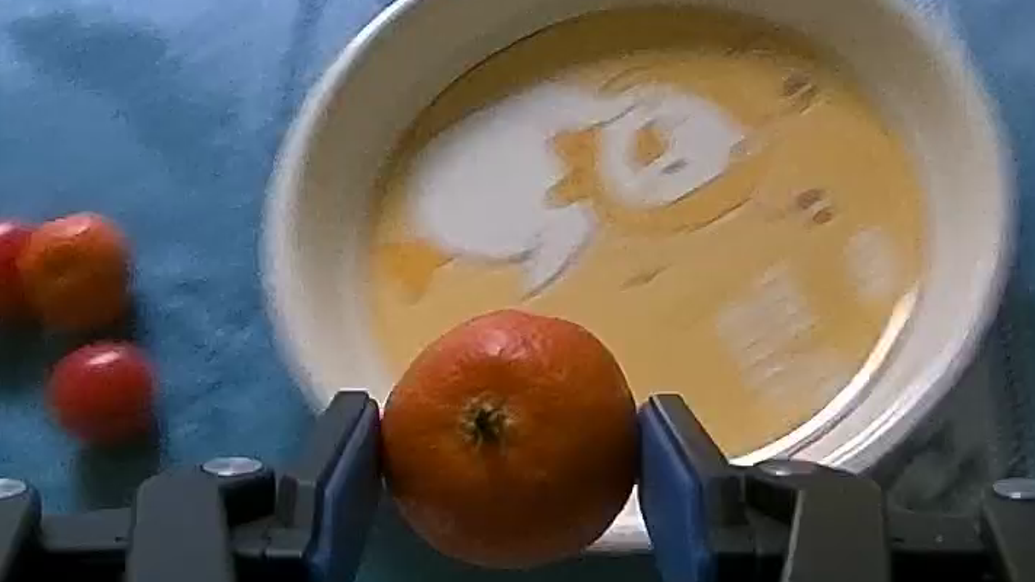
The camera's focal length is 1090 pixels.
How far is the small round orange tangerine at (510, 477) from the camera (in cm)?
13.9
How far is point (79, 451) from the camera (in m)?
0.31
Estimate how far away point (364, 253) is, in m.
0.32
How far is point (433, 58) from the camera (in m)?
0.35
